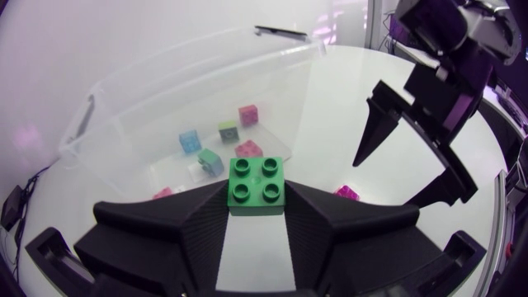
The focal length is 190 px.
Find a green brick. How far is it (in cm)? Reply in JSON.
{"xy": [256, 195], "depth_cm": 9.7}
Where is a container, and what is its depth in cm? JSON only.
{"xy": [180, 91], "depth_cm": 12.1}
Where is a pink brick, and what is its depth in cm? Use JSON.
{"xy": [248, 149], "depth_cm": 22.5}
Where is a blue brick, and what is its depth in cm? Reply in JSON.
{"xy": [190, 140], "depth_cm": 16.3}
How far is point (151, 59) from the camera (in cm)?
23.6
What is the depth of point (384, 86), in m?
0.163
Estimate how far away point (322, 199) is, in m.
0.064
